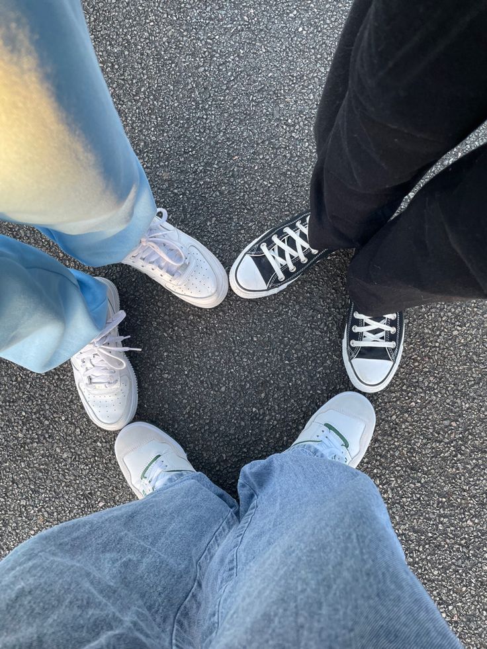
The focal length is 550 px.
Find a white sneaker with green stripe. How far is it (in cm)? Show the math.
Pixel: (341, 428)
Edge pixels: (291, 447), (372, 405)
Size in the image = √((372 - 291)² + (447 - 405)²) = 91 px
Physical size ≈ 14.9 cm
Depth = focal length × physical size / size in the image = 550 × 14.9 / 91 = 90.1 cm
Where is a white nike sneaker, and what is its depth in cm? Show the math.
Pixel: (106, 371)
Edge pixels: (106, 280), (108, 429)
Size in the image = √((108 - 106)² + (429 - 280)²) = 149 px
Physical size ≈ 24.7 cm
Depth = focal length × physical size / size in the image = 550 × 24.7 / 149 = 91.2 cm
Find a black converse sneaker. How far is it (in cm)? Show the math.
Pixel: (275, 259)
Edge pixels: (234, 290), (307, 235)
Size in the image = √((307 - 234)² + (290 - 235)²) = 91 px
Physical size ≈ 15.4 cm
Depth = focal length × physical size / size in the image = 550 × 15.4 / 91 = 93.1 cm
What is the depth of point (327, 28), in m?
0.995
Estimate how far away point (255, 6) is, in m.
1.000
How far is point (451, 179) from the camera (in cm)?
57.8
